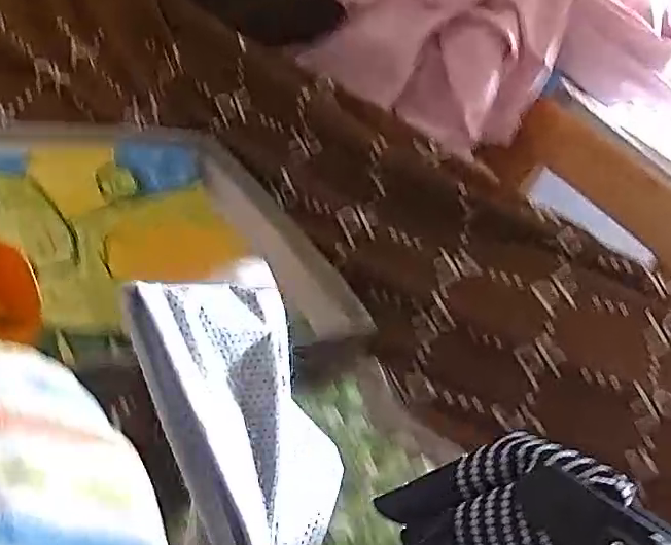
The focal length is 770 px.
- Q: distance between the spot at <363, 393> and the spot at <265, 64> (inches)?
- 13.4 inches
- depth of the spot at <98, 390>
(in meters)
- 0.366 meters
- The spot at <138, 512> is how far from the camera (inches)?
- 10.8 inches
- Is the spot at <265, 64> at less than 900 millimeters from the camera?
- yep
